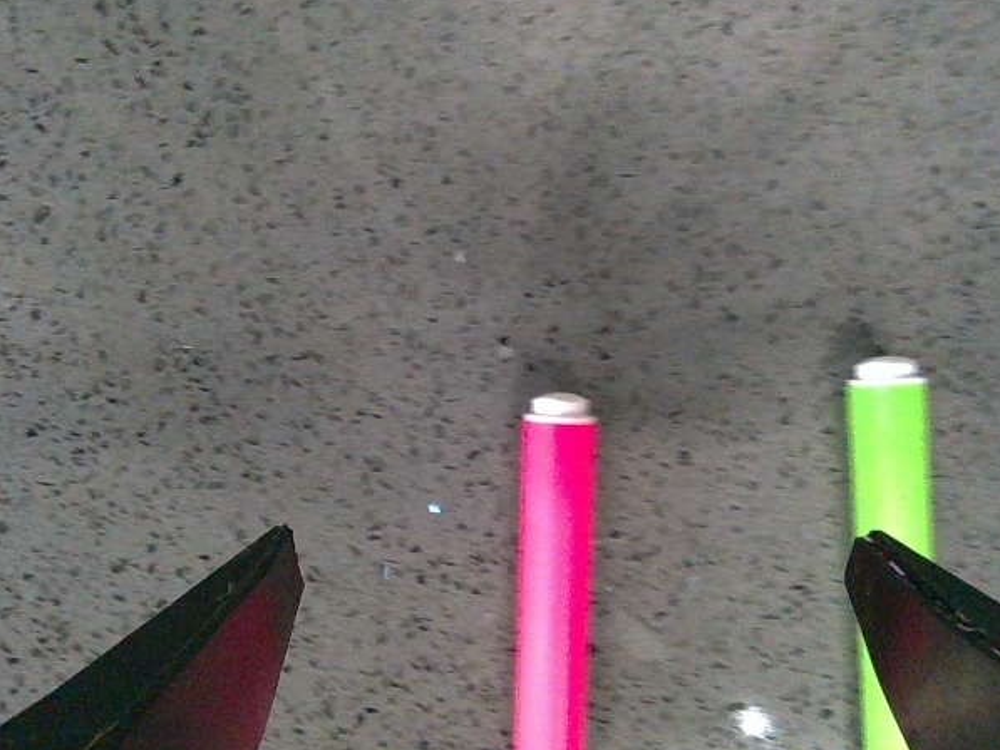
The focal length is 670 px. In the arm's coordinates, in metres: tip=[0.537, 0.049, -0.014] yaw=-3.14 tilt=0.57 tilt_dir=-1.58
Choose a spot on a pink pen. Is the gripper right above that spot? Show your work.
Pink pen: at (558, 493)
Going straight down, the gripper lands at: (543, 517)
Error right in the image ≈ 0.003 m
Error up in the image ≈ 0.005 m
Image right, in the arm's axes = (cos(yaw), sin(yaw)) = (cos(-3.14), sin(-3.14)) = (-1.000, -0.002)
Image up, in the arm's axes = (-sin(yaw), cos(yaw)) = (0.002, -1.000)
Move = error right × image right + error up × image up = 0.003 × (-1.000, -0.002) + 0.005 × (0.002, -1.000) = (-0.003, -0.005) m
Target = tip + move = (0.537, 0.049) + (-0.003, -0.005) = (0.534, 0.044) m
Length of the move = √((-0.003)² + (-0.005)²) = 0.006 m
Lined up (within 0.02 m)? 0.006 < 0.02, so yes
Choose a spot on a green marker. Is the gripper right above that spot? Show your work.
Green marker: at (888, 441)
Going straight down, the gripper lands at: (543, 517)
Error right in the image ≈ 0.072 m
Error up in the image ≈ 0.017 m
Image right, in the arm's axes = (cos(yaw), sin(yaw)) = (cos(-3.14), sin(-3.14)) = (-1.000, -0.002)
Image up, in the arm's axes = (-sin(yaw), cos(yaw)) = (0.002, -1.000)
Move = error right × image right + error up × image up = 0.072 × (-1.000, -0.002) + 0.017 × (0.002, -1.000) = (-0.072, -0.017) m
Target = tip + move = (0.537, 0.049) + (-0.072, -0.017) = (0.465, 0.032) m
Length of the move = √((-0.072)² + (-0.017)²) = 0.074 m
Lined up (within 0.02 m)? 0.074 ≥ 0.02, so no
